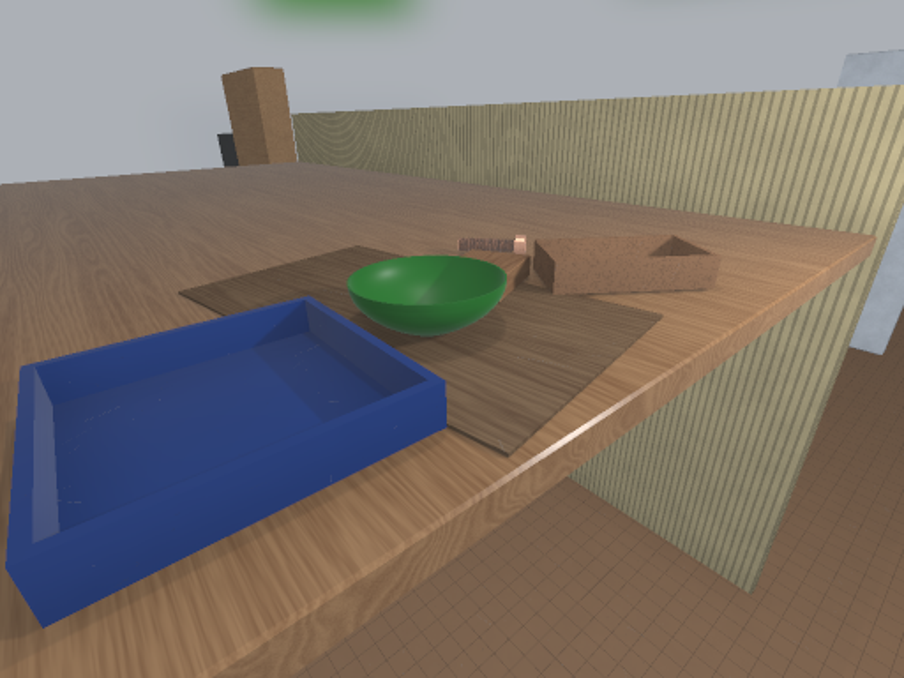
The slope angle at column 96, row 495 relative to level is 0 deg.
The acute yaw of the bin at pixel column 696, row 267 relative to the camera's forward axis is 87 deg.
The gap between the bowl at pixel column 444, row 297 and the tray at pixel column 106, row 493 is 15 mm.
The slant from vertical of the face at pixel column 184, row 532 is 0 deg.
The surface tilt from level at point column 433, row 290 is 38 deg.
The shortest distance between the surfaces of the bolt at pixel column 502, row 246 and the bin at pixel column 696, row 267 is 42 mm.
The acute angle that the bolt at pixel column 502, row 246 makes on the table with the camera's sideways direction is 11 deg.
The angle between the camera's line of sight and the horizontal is 25 deg.
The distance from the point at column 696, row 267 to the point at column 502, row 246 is 201 mm.
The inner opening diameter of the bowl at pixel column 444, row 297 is 114 mm.
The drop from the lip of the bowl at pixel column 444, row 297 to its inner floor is 34 mm.
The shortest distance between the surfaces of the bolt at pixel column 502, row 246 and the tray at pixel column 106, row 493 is 235 mm.
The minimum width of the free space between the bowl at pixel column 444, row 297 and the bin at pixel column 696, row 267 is 63 mm.
